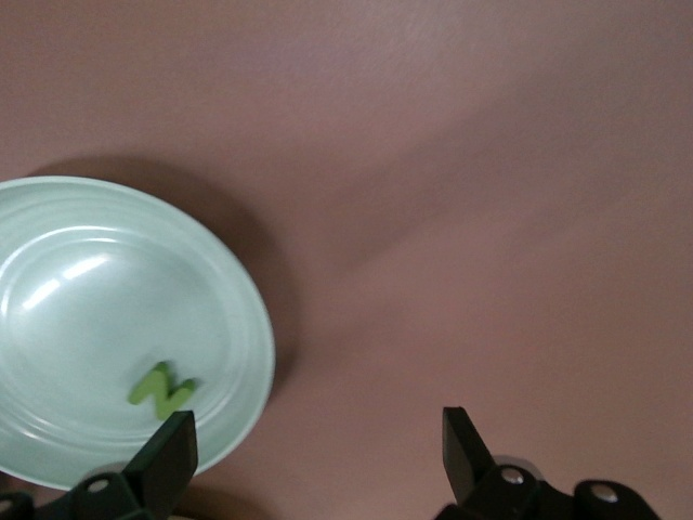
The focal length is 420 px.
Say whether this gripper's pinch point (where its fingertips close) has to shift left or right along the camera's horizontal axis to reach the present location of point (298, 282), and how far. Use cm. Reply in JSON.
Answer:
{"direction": "left", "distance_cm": 2.0}

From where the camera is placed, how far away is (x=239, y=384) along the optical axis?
0.856 feet

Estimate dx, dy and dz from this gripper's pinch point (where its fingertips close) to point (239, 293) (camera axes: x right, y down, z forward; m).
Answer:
(-0.051, -0.042, 0.075)

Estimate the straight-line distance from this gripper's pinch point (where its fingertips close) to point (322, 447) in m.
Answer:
0.158

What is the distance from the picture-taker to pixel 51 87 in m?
0.210

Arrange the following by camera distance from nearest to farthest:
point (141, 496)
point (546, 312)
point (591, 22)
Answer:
point (141, 496) < point (591, 22) < point (546, 312)

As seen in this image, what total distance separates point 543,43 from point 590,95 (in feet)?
0.138

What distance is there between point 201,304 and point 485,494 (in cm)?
19.6

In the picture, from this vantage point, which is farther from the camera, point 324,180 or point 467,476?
point 324,180

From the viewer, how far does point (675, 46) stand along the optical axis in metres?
0.234

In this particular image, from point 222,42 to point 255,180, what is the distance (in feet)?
0.232

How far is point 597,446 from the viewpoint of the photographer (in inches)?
12.98

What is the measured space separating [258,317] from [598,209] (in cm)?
21.9

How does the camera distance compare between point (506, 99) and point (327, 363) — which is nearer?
point (506, 99)

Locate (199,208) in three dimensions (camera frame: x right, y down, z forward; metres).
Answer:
(-0.085, -0.030, 0.238)

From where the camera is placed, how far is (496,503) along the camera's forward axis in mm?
94

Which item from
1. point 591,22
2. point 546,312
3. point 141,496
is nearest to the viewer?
point 141,496

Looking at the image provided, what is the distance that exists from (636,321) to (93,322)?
0.358m

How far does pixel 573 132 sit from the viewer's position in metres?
0.244

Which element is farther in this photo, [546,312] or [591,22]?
[546,312]

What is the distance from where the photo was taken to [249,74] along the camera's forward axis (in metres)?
0.217

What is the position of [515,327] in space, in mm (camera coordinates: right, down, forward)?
(114, 45, 285)

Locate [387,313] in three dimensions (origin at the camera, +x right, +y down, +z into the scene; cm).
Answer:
(2.5, 3.4, 27.1)

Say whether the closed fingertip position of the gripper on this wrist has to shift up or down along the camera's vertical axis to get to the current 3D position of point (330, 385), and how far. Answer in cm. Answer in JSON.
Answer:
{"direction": "down", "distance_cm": 2.4}

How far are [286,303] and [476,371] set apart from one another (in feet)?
0.466

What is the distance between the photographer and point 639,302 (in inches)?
11.35

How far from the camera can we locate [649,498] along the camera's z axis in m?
0.356
